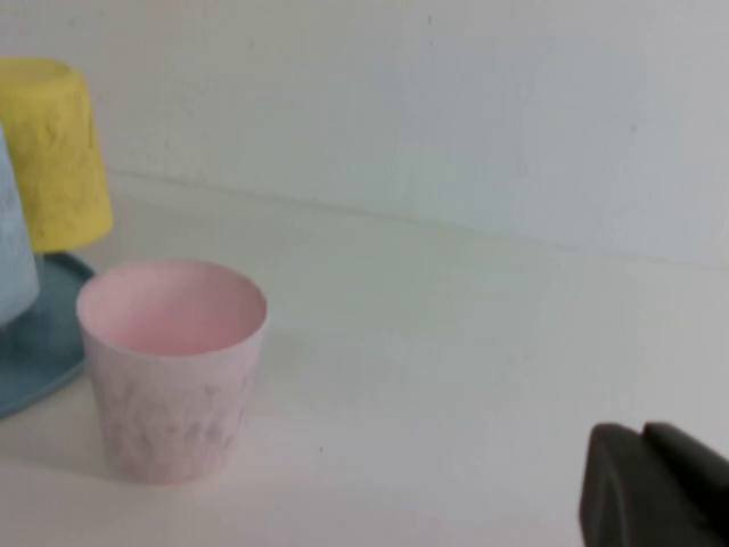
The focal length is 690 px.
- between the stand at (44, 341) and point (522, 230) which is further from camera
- Point (522, 230)
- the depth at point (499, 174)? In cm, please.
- Around 60.8 centimetres
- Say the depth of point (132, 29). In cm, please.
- Around 54.3 centimetres
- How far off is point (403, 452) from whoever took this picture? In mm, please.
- Around 365 millimetres
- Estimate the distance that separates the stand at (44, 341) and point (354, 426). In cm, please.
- Around 17.6 centimetres
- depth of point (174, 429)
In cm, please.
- Around 28.8 centimetres
